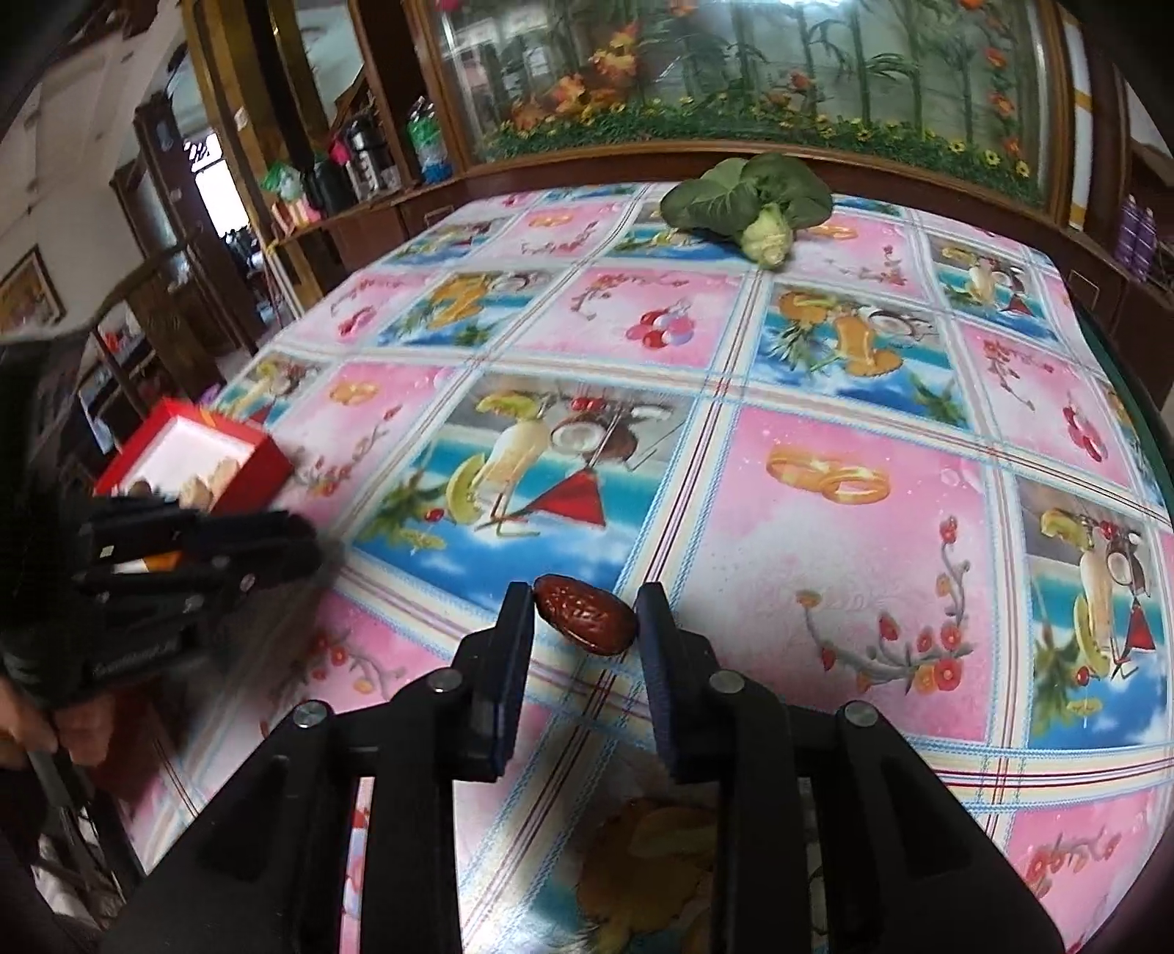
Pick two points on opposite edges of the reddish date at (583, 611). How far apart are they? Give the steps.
Real span ≈ 1.5 cm
Edge pixels: (567, 638), (598, 588)
Span in pixels = √((598 - 567)² + (638 - 588)²) = 59 px
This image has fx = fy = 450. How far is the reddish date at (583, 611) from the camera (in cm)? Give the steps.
Depth = focal length × real span / span in pixels = 450 × 1.5 / 59 = 11.4 cm
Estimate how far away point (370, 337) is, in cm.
32.1
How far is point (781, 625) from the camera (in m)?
0.125
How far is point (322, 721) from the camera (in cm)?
6.0
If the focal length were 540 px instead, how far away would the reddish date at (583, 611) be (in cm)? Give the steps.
Depth = focal length × real span / span in pixels = 540 × 1.5 / 59 = 13.7 cm
